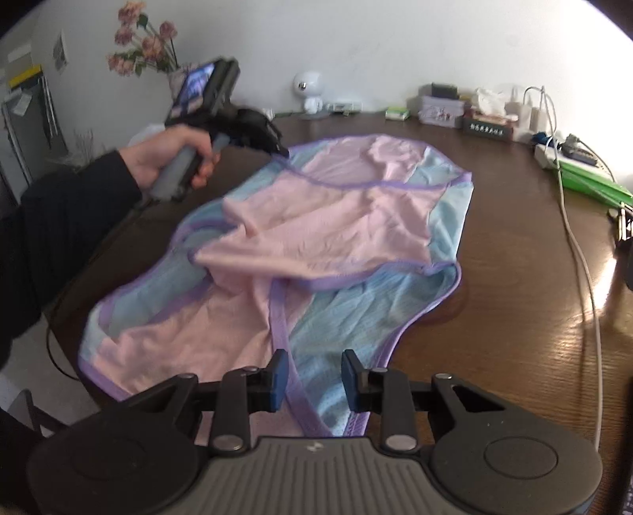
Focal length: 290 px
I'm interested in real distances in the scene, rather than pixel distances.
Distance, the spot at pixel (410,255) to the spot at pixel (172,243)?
about 0.241 m
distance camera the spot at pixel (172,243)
about 0.291 m
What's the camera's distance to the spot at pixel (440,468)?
about 0.046 m
